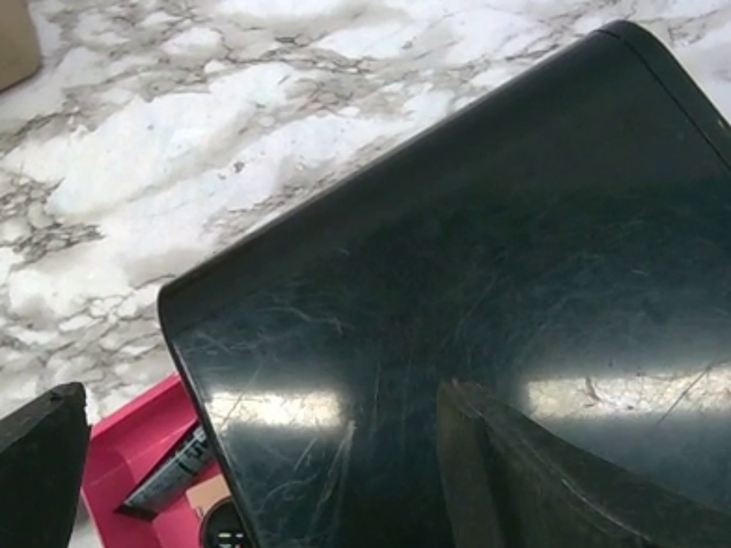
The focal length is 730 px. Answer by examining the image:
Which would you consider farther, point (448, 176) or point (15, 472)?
point (448, 176)

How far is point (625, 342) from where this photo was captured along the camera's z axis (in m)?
0.218

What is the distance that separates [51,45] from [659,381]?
492 millimetres

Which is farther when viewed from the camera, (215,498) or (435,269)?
(215,498)

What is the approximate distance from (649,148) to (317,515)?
15.1 centimetres

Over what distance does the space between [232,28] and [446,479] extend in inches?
16.83

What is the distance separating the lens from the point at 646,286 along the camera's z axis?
0.220 meters

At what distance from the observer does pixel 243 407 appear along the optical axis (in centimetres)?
23.6

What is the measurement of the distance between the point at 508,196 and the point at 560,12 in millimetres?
267

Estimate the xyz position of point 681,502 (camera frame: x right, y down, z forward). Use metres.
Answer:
(0.037, 0.027, 0.088)

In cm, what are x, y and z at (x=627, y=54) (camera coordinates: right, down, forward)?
(8.3, -7.0, 24.4)

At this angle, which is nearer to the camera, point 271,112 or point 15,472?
point 15,472

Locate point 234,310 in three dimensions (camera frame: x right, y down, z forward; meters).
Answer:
(-0.045, 0.012, 0.246)

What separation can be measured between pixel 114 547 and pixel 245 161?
0.253 meters

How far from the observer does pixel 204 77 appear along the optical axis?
496 millimetres

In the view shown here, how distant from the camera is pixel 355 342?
9.22 inches

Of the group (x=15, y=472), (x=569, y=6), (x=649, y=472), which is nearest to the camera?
(x=15, y=472)

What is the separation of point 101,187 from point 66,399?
389 mm

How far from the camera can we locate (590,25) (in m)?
0.452

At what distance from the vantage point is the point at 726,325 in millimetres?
213

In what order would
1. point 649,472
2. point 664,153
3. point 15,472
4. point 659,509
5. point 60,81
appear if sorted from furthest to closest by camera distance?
1. point 60,81
2. point 664,153
3. point 649,472
4. point 15,472
5. point 659,509

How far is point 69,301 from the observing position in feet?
1.543

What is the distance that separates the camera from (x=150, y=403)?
1.113 feet
